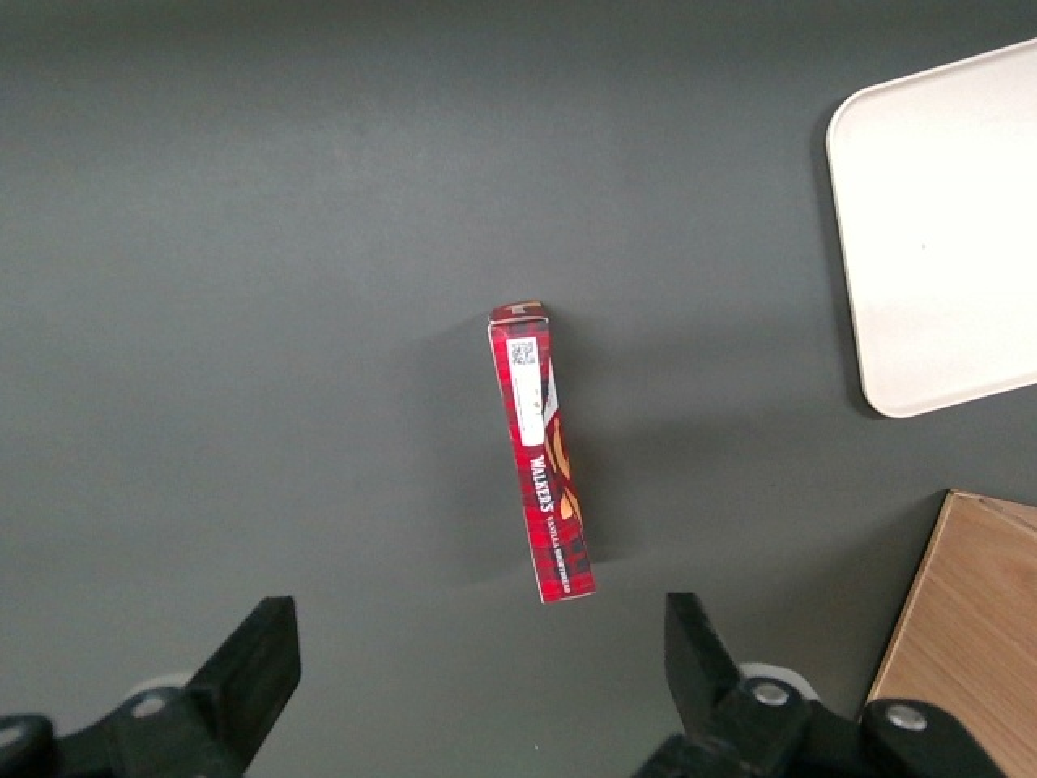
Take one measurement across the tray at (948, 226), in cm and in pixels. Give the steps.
Physical size ≈ 27.0 cm
Edge pixels: (930, 70), (930, 410)
Size in pixels = 410 - 70 = 340 px
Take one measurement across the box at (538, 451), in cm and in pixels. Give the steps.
Physical size ≈ 3.6 cm
Edge pixels: (514, 456), (564, 447)
Size in pixels = √((564 - 514)² + (456 - 447)²) = 51 px
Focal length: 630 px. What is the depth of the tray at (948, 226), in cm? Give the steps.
Distance = focal length · physical size / size in pixels = 630 · 27.0 / 340 = 50.0 cm
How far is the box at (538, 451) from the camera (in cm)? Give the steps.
Distance = focal length · physical size / size in pixels = 630 · 3.6 / 51 = 44.5 cm
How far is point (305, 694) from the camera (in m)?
0.593
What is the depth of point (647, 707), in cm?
60.3
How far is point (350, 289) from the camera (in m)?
0.507
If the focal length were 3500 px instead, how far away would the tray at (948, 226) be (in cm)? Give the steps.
Distance = focal length · physical size / size in pixels = 3500 · 27.0 / 340 = 277.9 cm
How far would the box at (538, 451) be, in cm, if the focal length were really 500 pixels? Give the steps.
Distance = focal length · physical size / size in pixels = 500 · 3.6 / 51 = 35.3 cm
